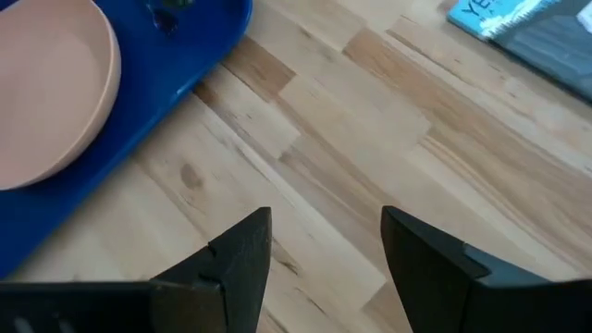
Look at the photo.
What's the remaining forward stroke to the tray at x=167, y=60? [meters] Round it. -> Something like 0.28 meters.
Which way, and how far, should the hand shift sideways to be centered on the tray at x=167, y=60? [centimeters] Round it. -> Looks like 17 centimeters left.
